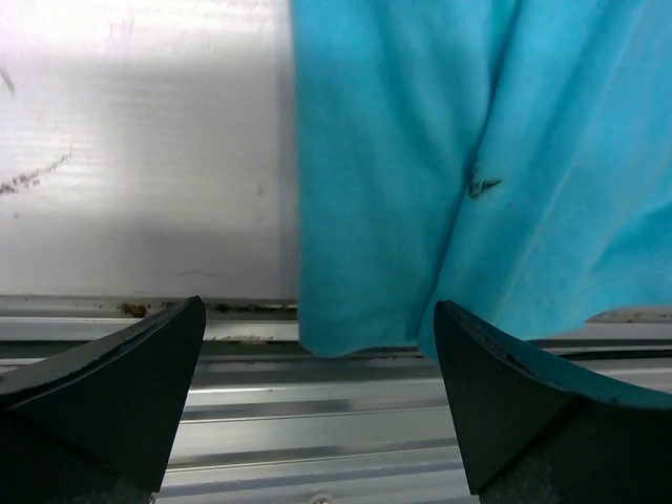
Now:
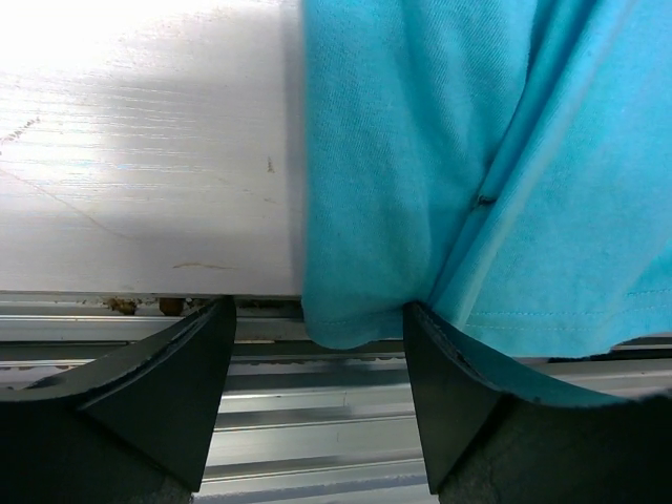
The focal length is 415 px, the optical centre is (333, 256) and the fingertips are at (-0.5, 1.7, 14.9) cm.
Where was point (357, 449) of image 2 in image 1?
[344, 441]
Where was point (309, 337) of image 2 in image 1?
[300, 337]
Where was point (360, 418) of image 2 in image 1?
[349, 411]
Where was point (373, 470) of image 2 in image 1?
[358, 461]
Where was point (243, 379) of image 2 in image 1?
[237, 375]
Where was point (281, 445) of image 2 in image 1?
[272, 436]
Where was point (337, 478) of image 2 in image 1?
[324, 468]
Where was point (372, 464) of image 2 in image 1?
[357, 455]
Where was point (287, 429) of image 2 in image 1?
[276, 421]
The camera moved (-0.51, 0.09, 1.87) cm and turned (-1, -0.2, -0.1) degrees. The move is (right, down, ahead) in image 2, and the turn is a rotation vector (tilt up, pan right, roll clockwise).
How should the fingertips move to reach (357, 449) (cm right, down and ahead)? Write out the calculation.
In image 1: (344, 441)
Lens distortion: small
Corrected for the turn = (344, 441) rotated by (1, 0.2, 0.1) degrees = (345, 432)
Parallax in y = 432 - 449 = -17 px
Pixels from centre = 432 - 256 = 176 px
Depth = (focal length * move down - pixels from centre * move ahead) / parallax = (415 * 0.09 - 176 * 1.87) / (-17) = (37.35 - 329.12) / (-17) = -291.77 / (-17) = 17.2 cm
Right of the camera = (x - centre x) * depth / focal length = (357 - 333) * 17.2 / 415 = 1.0 cm
Down from the camera = (y - centre y) * depth / focal length = (449 - 256) * 17.2 / 415 = 8.0 cm
From the fingertips = (right, down, depth) - fingertips = (1.0, 8.0, 17.2) - (-0.5, 1.7, 14.9) = (1.5, 6.3, 2.3) cm
Is that point where the fingertips would close? no
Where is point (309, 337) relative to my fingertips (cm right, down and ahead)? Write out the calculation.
In image 1: (300, 337)
Lens distortion: small
Corrected for the turn = (300, 337) rotated by (1, 0.2, 0.1) degrees = (301, 329)
Parallax in x = 301 - 309 = -8 px, too small to triangulate
Estimated depth: about 14.1 cm
Right of the camera = (x - centre x) * depth / focal length = (309 - 333) * 14.1 / 415 = -0.8 cm
Down from the camera = (y - centre y) * depth / focal length = (337 - 256) * 14.1 / 415 = 2.8 cm
From the fingertips = (right, down, depth) - fingertips = (-0.8, 2.8, 14.1) - (-0.5, 1.7, 14.9) = (-0.3, 1.1, -0.8) cm
Is that point where the fingertips would close? yes
